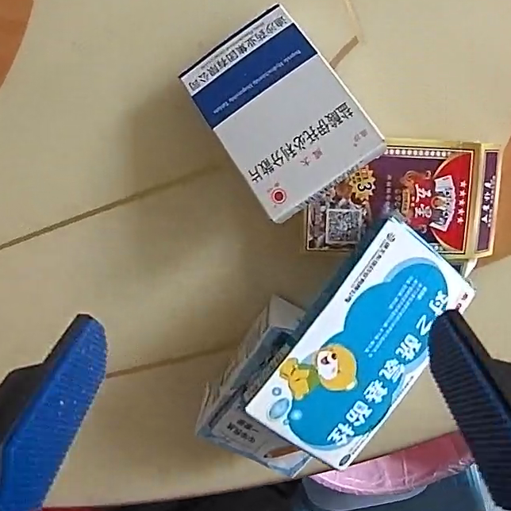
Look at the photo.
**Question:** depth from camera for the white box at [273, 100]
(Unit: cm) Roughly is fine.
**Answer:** 22

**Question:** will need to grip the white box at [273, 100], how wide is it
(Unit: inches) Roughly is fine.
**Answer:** 2

